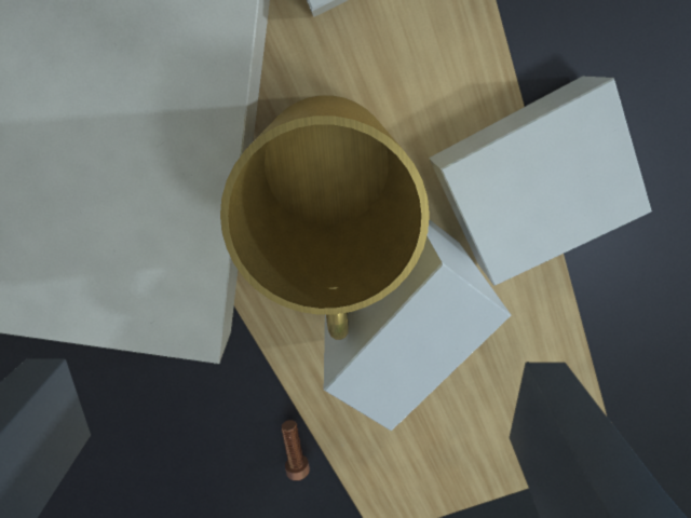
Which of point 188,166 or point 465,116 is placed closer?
point 188,166

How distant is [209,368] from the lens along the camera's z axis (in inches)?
13.57

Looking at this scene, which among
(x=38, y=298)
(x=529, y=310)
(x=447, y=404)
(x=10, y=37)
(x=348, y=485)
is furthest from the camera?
(x=348, y=485)

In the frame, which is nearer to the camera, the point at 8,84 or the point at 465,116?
the point at 8,84

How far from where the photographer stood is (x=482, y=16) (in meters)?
0.256

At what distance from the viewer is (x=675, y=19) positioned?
0.862ft

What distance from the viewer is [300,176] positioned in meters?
0.284

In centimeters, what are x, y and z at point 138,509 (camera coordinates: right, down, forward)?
(-17.8, 21.6, 39.9)

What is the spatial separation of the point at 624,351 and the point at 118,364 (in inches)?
14.90

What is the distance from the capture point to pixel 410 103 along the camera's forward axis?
27.3 cm

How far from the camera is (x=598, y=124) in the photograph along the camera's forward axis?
24.8 cm

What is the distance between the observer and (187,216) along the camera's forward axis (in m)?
0.255

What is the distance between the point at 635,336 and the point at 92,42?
393mm

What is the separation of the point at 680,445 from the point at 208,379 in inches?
15.45

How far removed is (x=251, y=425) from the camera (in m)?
0.367

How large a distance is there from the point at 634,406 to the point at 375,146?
0.299m

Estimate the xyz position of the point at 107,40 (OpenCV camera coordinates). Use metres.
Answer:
(-0.113, -0.104, 0.220)
